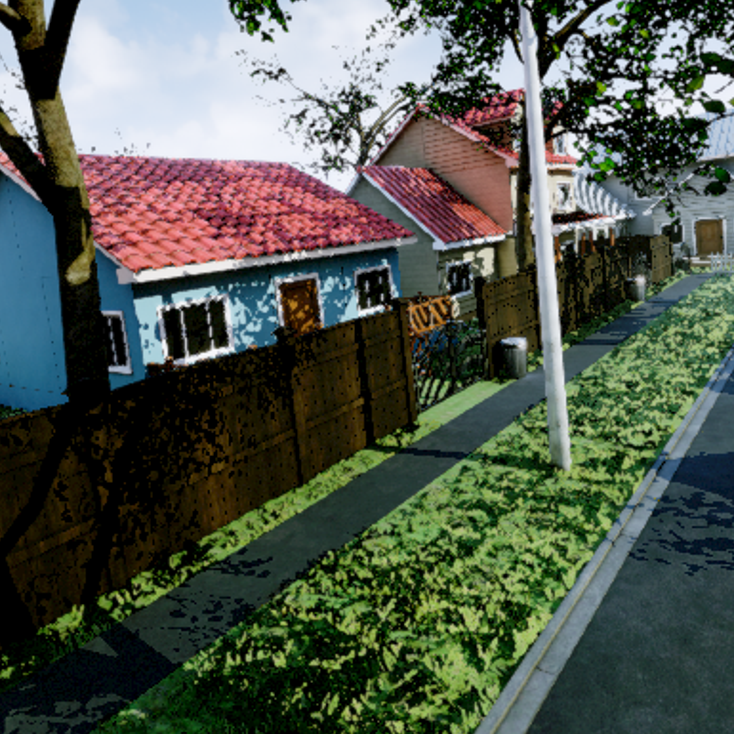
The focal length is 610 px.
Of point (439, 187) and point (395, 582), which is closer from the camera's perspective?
point (395, 582)

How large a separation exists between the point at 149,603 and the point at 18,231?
11.9 meters

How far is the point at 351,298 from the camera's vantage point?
1852 centimetres

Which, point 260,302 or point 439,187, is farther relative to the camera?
point 439,187

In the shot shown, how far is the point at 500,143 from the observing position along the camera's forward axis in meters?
25.8

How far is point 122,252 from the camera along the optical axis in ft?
40.3

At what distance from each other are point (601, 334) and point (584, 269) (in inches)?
106

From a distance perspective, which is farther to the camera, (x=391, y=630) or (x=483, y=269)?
(x=483, y=269)

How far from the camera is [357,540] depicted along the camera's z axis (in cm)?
844

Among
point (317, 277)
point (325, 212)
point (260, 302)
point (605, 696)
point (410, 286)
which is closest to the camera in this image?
point (605, 696)

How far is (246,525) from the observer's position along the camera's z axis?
9.12m

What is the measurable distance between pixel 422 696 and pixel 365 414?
625 centimetres

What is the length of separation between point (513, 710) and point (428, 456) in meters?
5.68

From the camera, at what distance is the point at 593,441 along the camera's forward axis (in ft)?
36.7

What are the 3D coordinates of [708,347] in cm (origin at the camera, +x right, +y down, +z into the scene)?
(922, -62, 1682)

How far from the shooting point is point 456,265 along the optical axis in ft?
78.9

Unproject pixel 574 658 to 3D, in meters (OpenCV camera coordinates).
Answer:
(1.94, 2.69, 6.11)

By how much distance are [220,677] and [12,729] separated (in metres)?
1.83

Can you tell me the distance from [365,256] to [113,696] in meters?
14.7

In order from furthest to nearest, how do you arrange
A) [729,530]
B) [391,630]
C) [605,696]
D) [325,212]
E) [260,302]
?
1. [325,212]
2. [260,302]
3. [729,530]
4. [391,630]
5. [605,696]

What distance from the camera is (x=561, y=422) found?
32.3 feet

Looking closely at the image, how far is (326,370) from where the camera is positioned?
1069 cm

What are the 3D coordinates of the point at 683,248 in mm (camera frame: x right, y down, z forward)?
(16951, -6524, 32731)
